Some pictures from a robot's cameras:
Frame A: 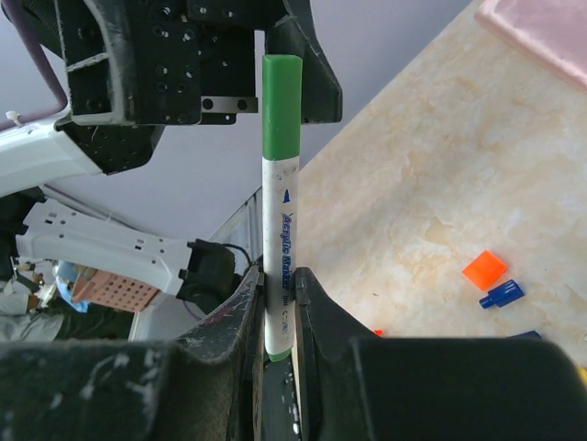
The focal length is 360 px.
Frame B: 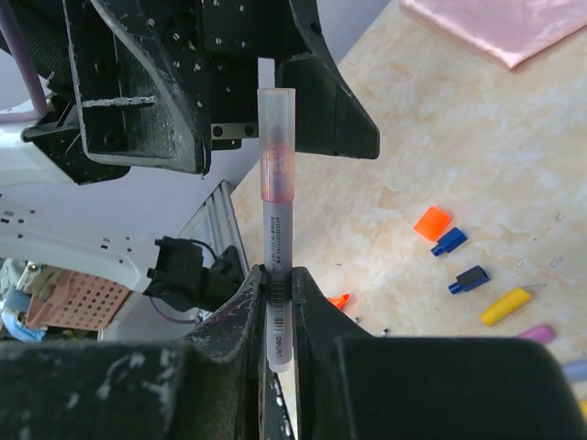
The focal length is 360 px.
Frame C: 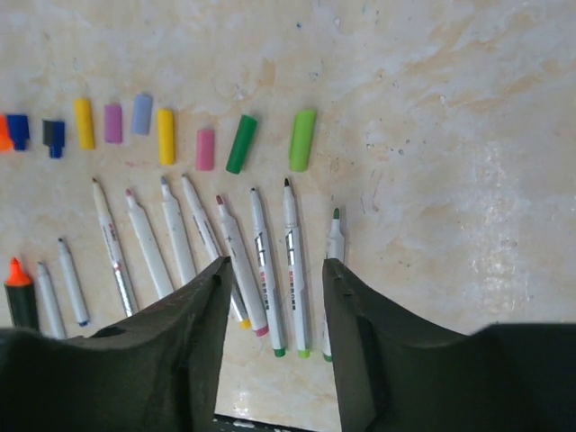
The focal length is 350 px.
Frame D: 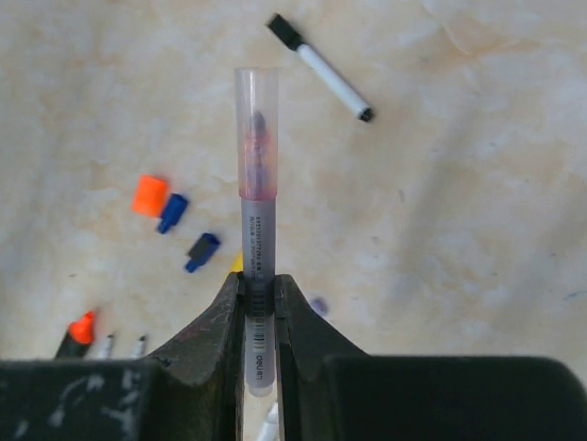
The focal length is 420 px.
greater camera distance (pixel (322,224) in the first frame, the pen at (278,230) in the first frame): pixel (322,224) in the first frame
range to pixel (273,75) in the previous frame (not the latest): 25cm
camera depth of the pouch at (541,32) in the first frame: 40cm
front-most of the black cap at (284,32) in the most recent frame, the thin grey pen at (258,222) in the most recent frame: the thin grey pen
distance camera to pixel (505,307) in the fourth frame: 23cm
